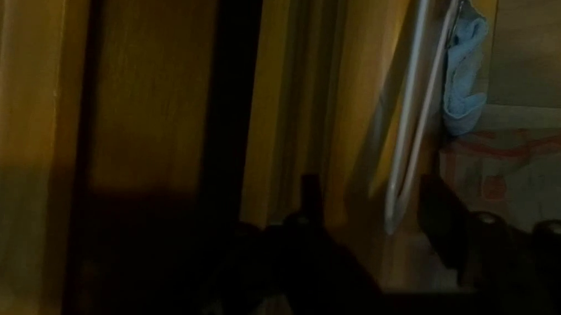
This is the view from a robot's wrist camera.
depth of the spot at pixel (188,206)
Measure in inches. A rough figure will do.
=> The spot at pixel (188,206) sits about 18 inches away.
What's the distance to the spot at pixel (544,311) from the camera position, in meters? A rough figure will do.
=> Approximately 0.08 meters.
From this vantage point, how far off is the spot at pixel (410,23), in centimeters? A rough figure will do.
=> Around 19 centimeters.
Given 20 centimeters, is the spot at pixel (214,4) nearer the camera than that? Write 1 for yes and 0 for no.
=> 0
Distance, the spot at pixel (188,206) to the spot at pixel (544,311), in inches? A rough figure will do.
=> Around 16 inches, point to point.
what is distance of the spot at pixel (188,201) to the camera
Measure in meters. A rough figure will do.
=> 0.45 meters, roughly.
